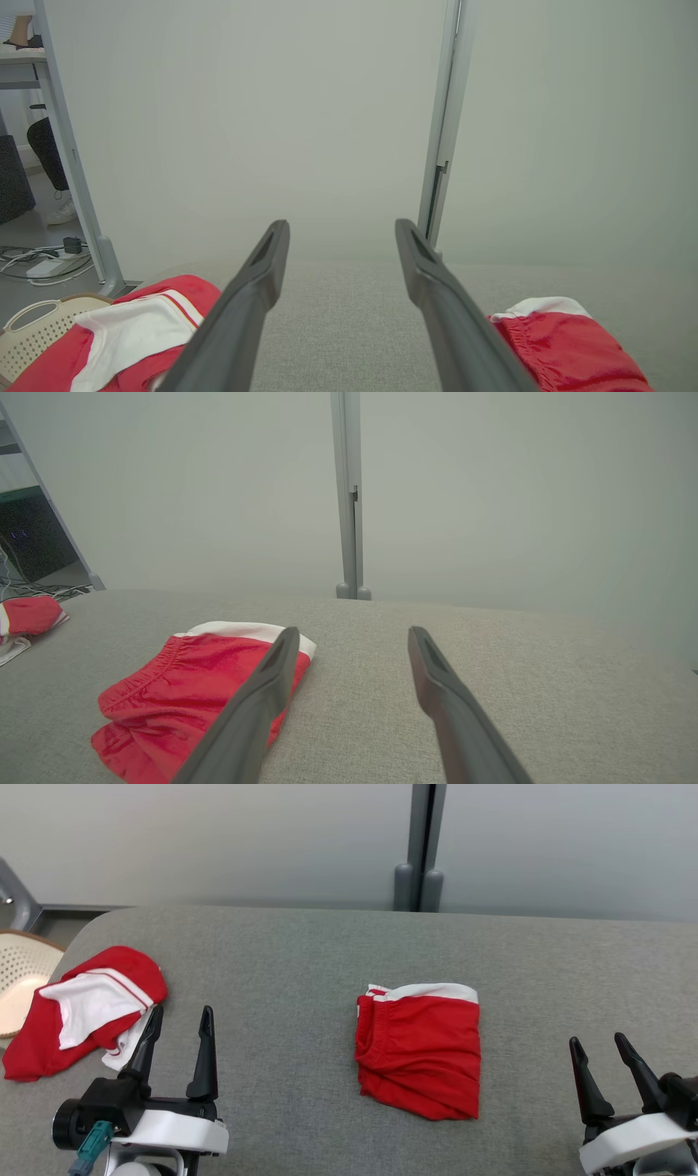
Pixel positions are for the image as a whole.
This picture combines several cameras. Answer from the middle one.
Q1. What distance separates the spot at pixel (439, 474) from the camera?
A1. 57.4 cm

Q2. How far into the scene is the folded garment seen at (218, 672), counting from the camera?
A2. 25.7 cm

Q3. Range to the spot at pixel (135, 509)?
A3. 80.0 cm

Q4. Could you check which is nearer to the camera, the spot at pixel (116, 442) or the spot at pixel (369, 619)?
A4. the spot at pixel (369, 619)

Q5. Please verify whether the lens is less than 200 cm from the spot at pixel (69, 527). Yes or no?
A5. yes

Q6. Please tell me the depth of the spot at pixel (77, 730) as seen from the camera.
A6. 24.9 cm

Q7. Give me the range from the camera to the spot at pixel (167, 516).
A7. 79.3 cm

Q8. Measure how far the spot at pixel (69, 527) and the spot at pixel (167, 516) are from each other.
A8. 43.6 cm

